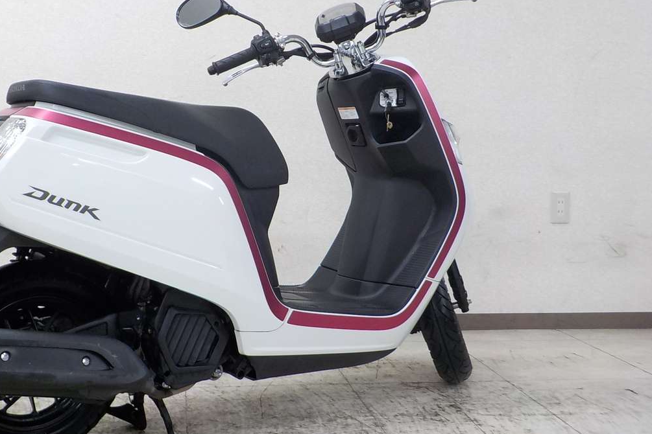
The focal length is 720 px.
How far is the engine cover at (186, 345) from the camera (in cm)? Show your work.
Opposite edges: (176, 290), (176, 390)
True size ~ 21.7 cm
Size in the image = 390 - 290 = 100 px
Depth = focal length * true size / size in the image = 720 * 21.7 / 100 = 156.2 cm
